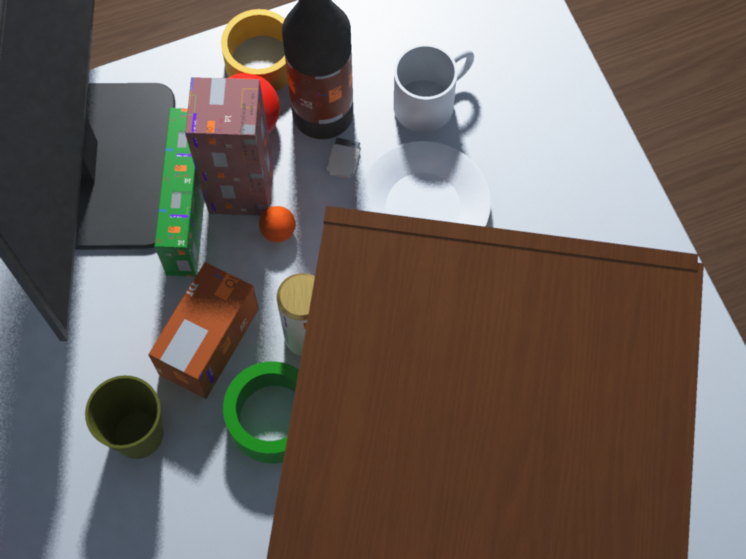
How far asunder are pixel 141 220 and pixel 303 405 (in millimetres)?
887

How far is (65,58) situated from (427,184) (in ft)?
1.467

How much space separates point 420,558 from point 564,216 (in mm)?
933

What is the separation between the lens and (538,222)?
5.021 feet

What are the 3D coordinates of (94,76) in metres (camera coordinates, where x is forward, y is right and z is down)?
(1.603, -0.346, -0.252)

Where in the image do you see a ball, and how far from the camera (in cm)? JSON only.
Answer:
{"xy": [277, 223], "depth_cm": 148.5}

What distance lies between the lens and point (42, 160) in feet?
4.114

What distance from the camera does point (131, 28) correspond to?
2.575 meters

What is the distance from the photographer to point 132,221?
152.1 cm

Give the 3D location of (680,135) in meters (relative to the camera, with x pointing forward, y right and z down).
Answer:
(2.486, 0.592, -0.279)

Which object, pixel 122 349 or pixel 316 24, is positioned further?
pixel 122 349

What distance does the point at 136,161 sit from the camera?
5.083ft

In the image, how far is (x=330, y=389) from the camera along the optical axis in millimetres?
680

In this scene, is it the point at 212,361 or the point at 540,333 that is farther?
the point at 212,361

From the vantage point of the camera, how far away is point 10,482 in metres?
1.418

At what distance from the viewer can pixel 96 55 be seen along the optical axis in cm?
255.2

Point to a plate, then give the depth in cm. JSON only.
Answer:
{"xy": [425, 185], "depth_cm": 154.4}

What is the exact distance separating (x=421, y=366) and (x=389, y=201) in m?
0.862
